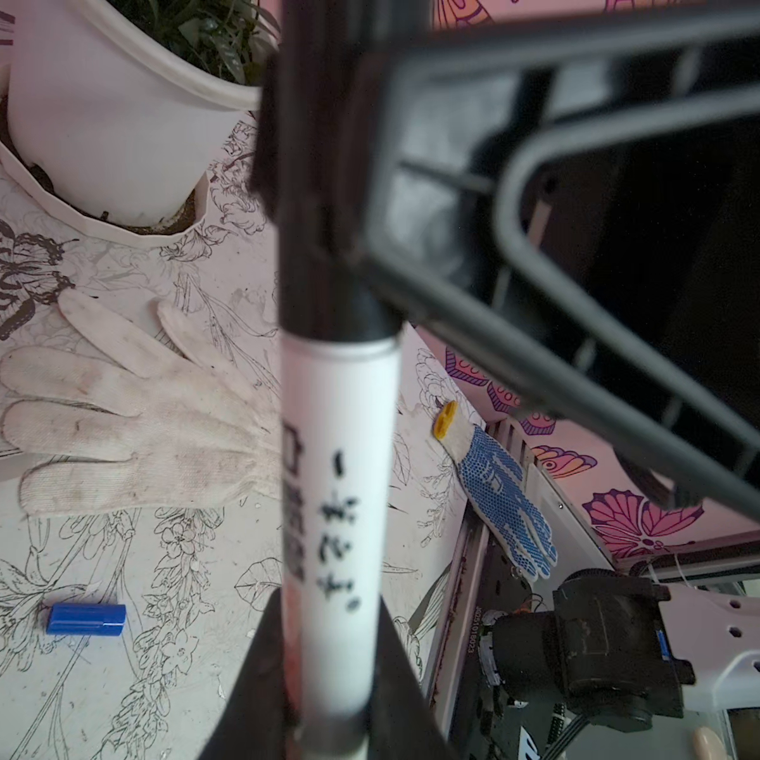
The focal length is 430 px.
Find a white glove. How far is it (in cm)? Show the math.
Position in the image: (180, 441)
Endpoints: (12, 404), (263, 392)
Size in pixels = sqrt((263 - 12)^2 + (404 - 392)^2) = 251 px
Physical size ≈ 16.4 cm
Depth = focal length * physical size / size in pixels = 430 * 16.4 / 251 = 28.1 cm
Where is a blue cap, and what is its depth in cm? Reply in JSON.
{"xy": [75, 619], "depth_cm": 20.9}
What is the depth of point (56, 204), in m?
0.29
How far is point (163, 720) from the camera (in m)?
0.22
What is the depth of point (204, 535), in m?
0.28
